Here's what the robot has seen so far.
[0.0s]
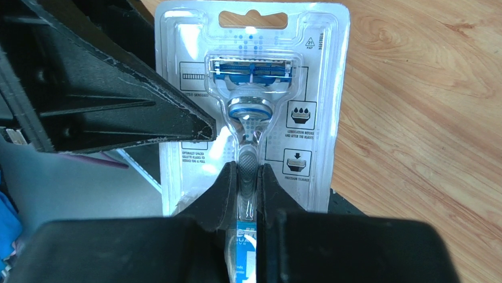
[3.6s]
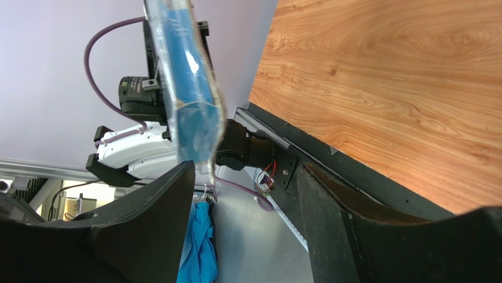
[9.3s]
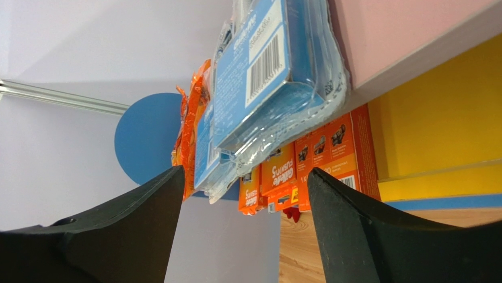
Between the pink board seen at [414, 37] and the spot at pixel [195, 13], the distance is 0.459 metres.
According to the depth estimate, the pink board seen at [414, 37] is 0.078 metres from the camera.
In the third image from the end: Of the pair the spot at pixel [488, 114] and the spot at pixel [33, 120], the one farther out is the spot at pixel [488, 114].
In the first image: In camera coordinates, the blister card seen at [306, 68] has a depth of 0.135 metres.
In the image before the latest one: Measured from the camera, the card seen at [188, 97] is 0.112 metres away.
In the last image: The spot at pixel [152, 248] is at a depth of 0.099 metres.
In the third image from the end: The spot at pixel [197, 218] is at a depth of 0.075 metres.
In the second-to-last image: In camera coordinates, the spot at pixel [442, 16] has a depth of 0.294 metres.
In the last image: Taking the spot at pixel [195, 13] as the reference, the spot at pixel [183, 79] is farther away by 0.210 metres.
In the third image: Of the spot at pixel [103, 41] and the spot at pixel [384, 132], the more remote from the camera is the spot at pixel [103, 41].
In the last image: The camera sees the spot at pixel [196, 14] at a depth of 0.466 metres.
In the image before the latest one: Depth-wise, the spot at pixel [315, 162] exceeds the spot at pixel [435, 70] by 0.157 metres.
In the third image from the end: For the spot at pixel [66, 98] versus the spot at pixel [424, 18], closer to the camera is the spot at pixel [66, 98].
